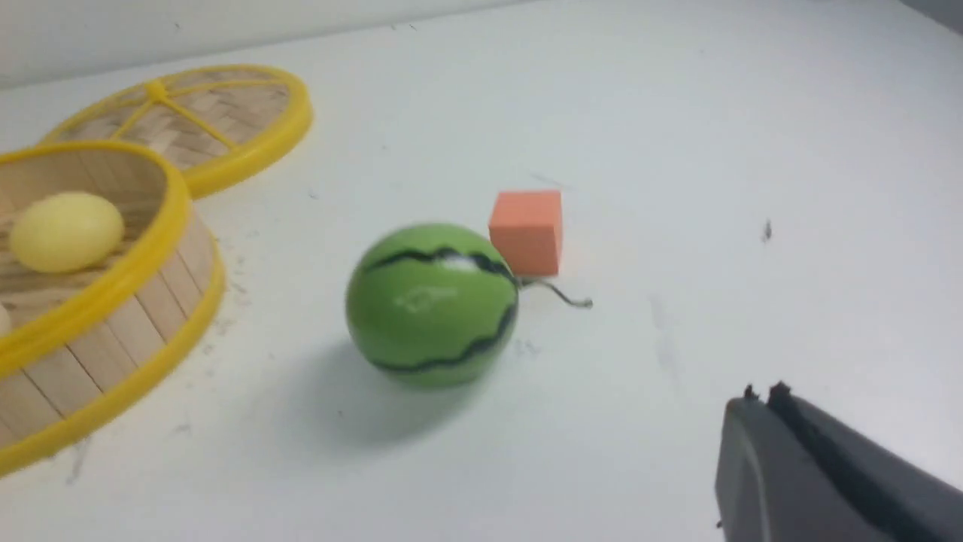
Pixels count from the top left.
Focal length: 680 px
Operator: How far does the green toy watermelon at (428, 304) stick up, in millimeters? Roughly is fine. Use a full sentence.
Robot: The green toy watermelon at (428, 304) rises 72 mm from the table.
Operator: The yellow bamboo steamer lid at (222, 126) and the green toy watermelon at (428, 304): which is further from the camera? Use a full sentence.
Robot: As for the yellow bamboo steamer lid at (222, 126) and the green toy watermelon at (428, 304), the farther away is the yellow bamboo steamer lid.
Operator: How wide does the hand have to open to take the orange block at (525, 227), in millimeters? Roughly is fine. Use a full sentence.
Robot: The true width of the orange block at (525, 227) is 37 mm.
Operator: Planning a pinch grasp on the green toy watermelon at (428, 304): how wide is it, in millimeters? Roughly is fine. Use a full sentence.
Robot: Side to side, the width of the green toy watermelon at (428, 304) is about 71 mm.
